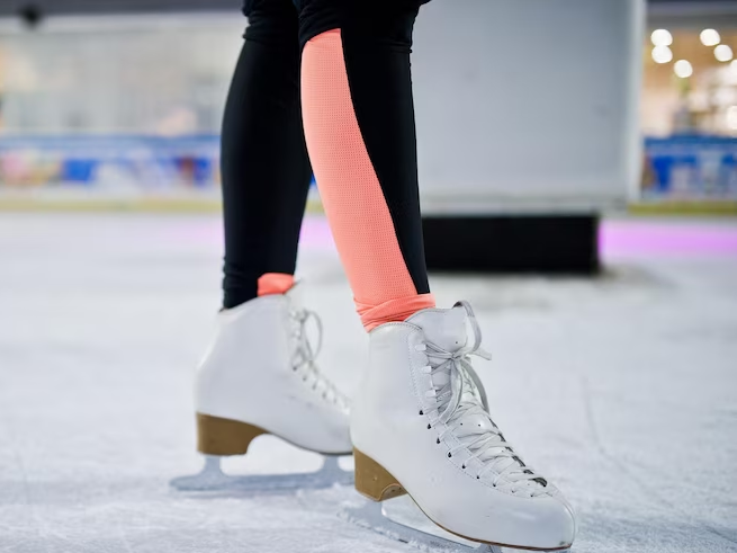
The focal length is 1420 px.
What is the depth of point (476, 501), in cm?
142.3
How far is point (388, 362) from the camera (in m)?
1.489
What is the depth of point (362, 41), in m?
1.483
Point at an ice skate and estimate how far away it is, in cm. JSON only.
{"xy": [450, 452], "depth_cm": 145.6}
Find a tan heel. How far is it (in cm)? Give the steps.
Position in the image: (224, 435)
Edge pixels: (196, 431), (264, 433)
Apparent span = √((264 - 196)² + (433 - 431)²) = 68 px
True span ≈ 8.4 cm
Depth = focal length · true span / apparent span = 1420 · 8.4 / 68 = 175.4 cm
